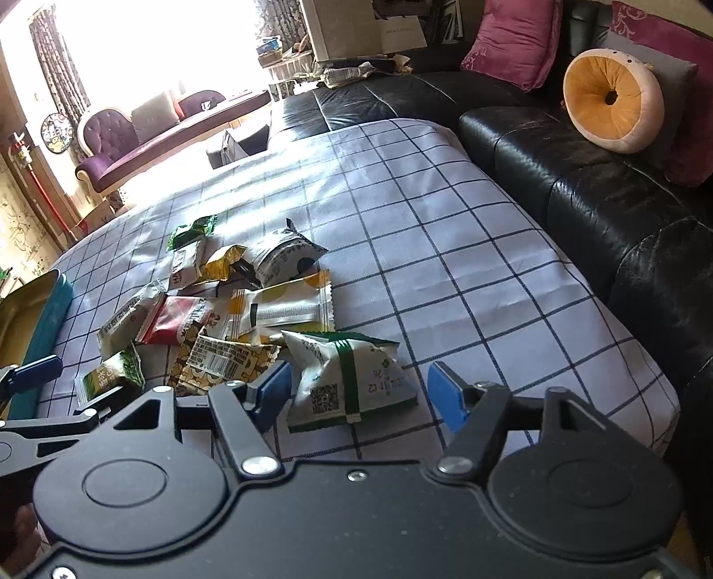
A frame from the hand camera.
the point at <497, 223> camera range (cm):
22.1
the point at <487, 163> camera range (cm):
96.8
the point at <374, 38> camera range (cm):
161.8
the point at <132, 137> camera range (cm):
207.6
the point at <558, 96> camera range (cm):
107.8
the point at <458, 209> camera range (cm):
23.6
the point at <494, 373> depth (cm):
15.4
